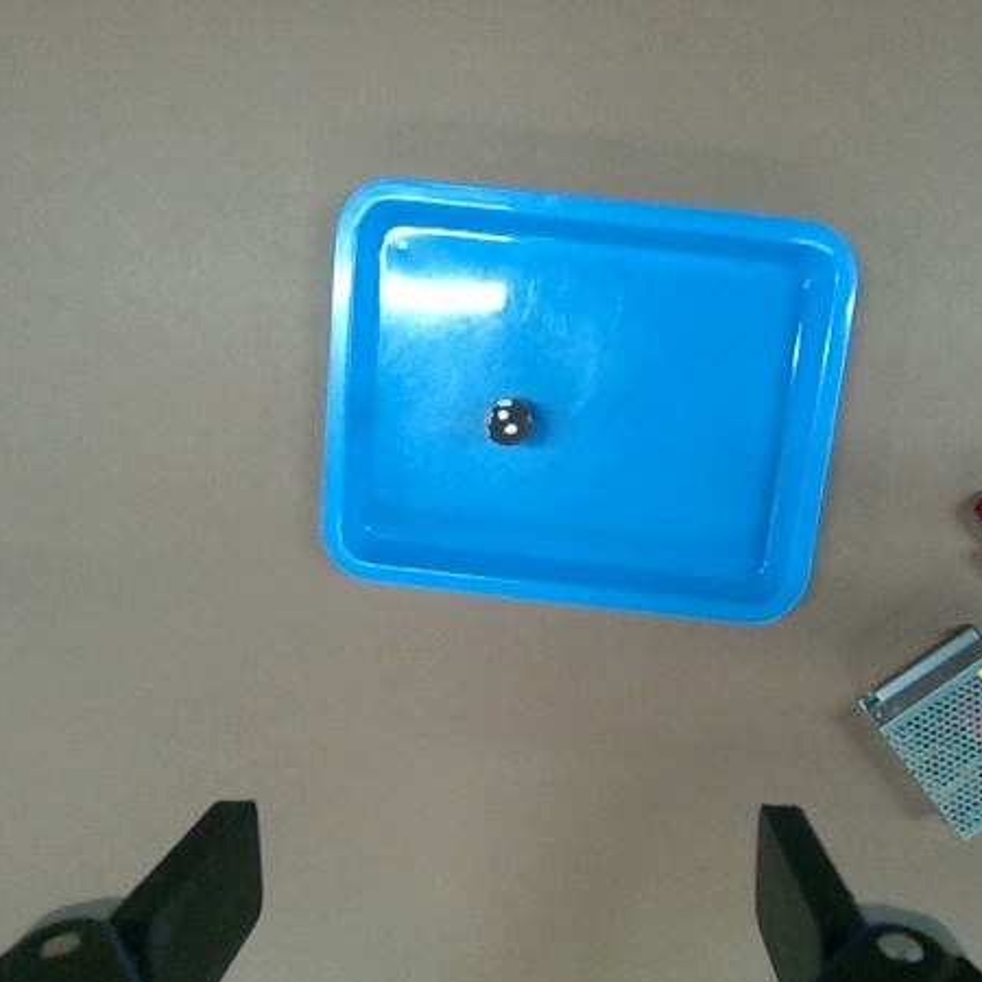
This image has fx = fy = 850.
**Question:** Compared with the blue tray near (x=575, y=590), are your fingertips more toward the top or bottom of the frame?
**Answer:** bottom

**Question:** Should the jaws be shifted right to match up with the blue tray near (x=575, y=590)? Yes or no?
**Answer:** yes

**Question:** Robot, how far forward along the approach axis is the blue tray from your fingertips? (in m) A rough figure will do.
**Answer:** 0.42 m

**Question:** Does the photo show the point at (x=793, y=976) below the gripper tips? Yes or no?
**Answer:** yes

